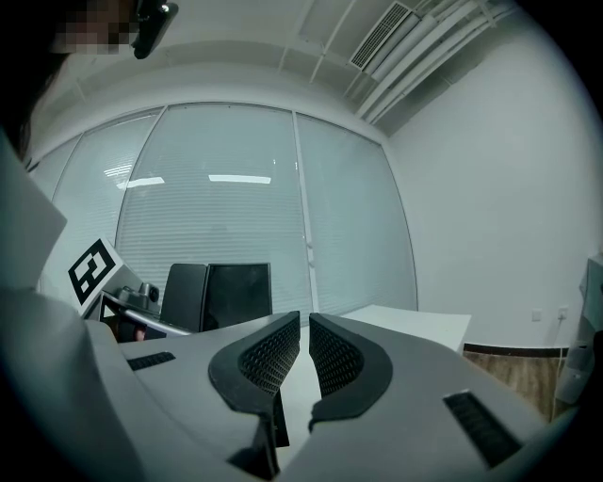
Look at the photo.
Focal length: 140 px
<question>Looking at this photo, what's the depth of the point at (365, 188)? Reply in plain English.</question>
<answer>Roughly 107.6 centimetres from the viewpoint.</answer>
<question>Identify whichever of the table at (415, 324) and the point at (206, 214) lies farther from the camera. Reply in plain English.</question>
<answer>The point at (206, 214) is the farther one.</answer>
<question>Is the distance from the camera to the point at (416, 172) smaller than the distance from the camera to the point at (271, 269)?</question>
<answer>no</answer>
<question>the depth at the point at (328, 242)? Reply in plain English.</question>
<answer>85.4 centimetres from the camera.</answer>
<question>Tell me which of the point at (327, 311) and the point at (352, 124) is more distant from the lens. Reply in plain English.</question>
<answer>The point at (352, 124), by depth.</answer>
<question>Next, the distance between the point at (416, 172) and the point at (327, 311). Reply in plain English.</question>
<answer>That's roughly 162.4 centimetres.</answer>
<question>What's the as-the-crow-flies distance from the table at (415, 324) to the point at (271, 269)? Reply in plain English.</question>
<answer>~72.4 centimetres</answer>
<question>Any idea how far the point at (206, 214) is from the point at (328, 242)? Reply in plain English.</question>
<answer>It's about 69.5 centimetres.</answer>
